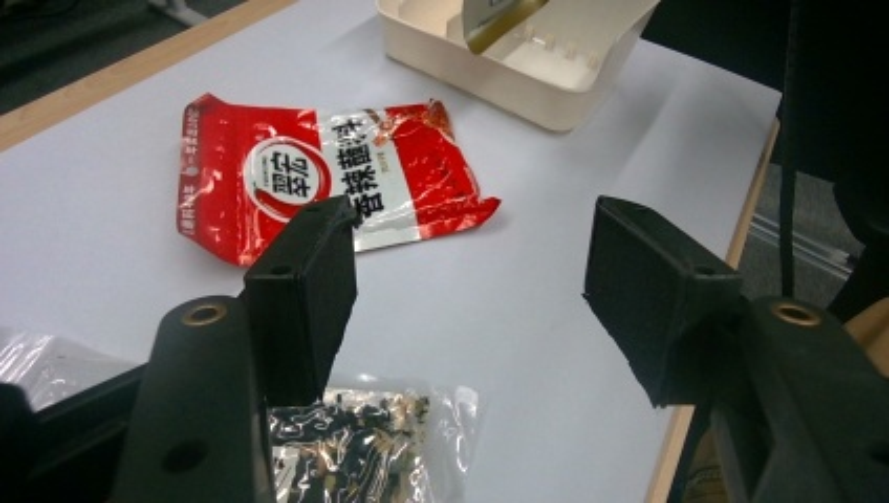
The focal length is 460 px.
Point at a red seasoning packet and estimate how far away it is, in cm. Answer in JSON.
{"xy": [273, 160], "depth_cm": 34.9}
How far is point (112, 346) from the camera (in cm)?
26.5
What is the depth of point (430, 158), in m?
0.353
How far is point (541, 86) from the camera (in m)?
0.373
